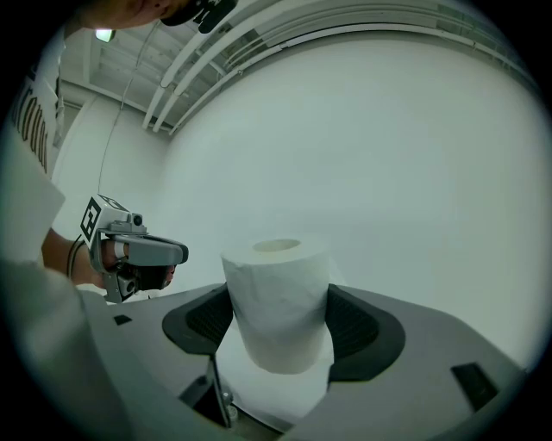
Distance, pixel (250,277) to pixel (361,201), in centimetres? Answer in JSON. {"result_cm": 31.2}
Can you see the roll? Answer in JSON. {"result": true}
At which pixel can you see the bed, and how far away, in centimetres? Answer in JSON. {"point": null, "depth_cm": null}
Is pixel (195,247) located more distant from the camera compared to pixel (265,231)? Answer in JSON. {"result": true}
